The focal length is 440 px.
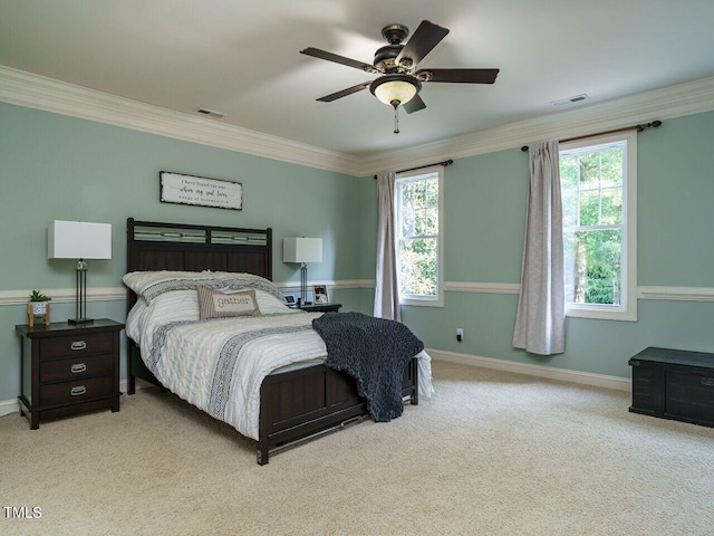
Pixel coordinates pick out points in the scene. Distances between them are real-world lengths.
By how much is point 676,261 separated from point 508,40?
7.99 feet

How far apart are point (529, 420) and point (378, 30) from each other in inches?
116

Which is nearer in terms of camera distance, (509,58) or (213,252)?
(509,58)

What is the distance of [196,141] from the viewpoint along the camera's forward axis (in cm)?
463

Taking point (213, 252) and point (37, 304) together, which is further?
point (213, 252)

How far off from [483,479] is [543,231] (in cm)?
286

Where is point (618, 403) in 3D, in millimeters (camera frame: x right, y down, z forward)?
(2178, 1129, 3697)

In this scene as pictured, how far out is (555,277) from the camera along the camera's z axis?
4.43 m

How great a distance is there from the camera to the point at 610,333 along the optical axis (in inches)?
165

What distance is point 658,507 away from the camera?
2.11m

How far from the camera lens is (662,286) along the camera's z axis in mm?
3893

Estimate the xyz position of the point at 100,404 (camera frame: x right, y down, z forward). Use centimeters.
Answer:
(-197, 105, 342)

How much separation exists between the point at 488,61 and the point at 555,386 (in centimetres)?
297

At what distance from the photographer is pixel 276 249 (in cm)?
532

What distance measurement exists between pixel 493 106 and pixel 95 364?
410 cm

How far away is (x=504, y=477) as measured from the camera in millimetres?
2408

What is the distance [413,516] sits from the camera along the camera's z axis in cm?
203

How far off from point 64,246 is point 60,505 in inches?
78.6

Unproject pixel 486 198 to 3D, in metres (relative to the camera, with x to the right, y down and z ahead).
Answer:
(1.49, -0.80, 5.08)

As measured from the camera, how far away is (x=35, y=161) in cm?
360

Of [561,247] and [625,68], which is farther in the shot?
[561,247]

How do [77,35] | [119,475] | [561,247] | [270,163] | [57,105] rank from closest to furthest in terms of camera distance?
[119,475]
[77,35]
[57,105]
[561,247]
[270,163]

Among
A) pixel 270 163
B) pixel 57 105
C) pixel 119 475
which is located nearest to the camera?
pixel 119 475
